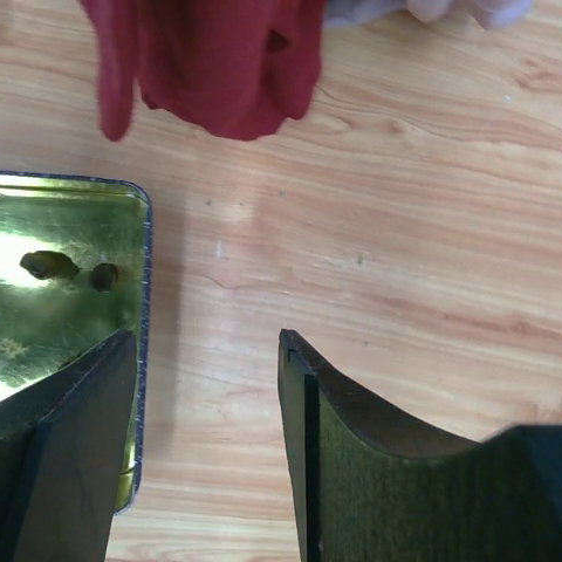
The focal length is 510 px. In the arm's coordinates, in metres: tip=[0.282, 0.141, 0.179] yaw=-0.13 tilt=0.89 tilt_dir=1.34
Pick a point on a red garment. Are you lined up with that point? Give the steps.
Red garment: pixel (203, 59)
Spot straight below the gripper: (184, 314)
Offset right in the picture ~ 0.001 m
Offset up in the picture ~ 0.098 m
Picture right, in the arm's axes = (cos(yaw), sin(yaw)) = (cos(-0.13), sin(-0.13)) = (0.992, -0.130)
Picture up, in the arm's axes = (-sin(yaw), cos(yaw)) = (0.130, 0.992)
Move = offset right * picture right + offset up * picture up = 0.001 * (0.992, -0.130) + 0.098 * (0.130, 0.992) = (0.014, 0.097) m
Target = tip + move = (0.282, 0.141) + (0.014, 0.097) = (0.296, 0.238) m
Length of the move = sqrt(0.014**2 + 0.097**2) = 0.098 m
Lined up (within 0.02 m)? 0.098 >= 0.02, so no
